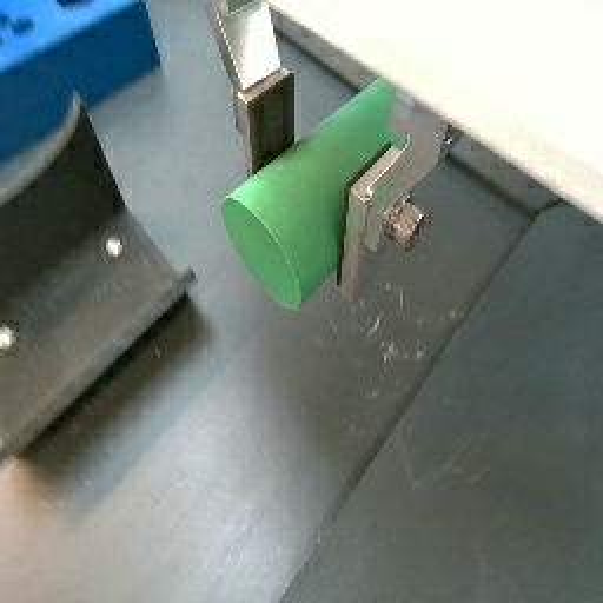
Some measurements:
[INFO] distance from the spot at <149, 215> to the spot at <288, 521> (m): 0.196
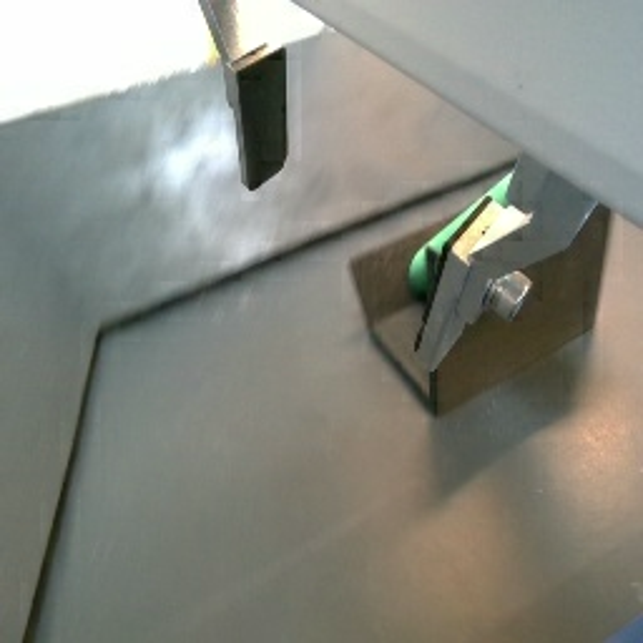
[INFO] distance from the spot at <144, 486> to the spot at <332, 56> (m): 0.412
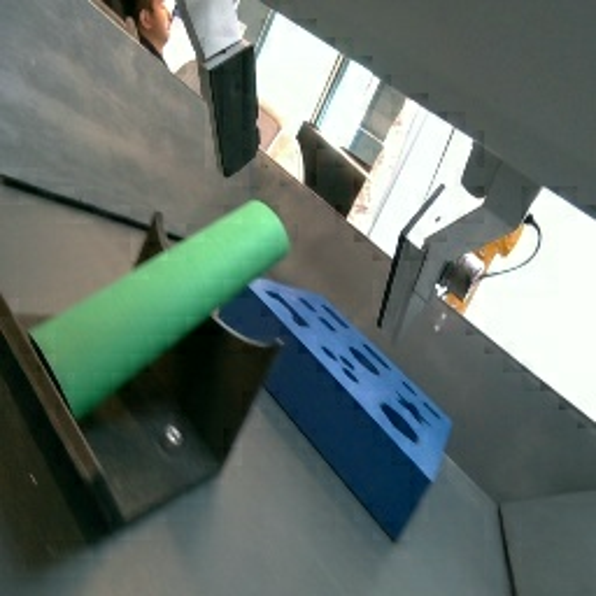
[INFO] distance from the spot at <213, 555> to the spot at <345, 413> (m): 0.158
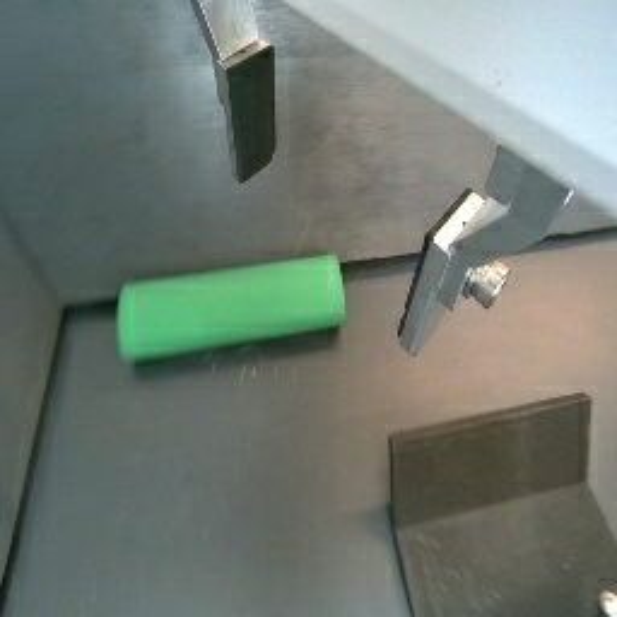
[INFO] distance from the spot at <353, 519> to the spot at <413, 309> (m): 0.129
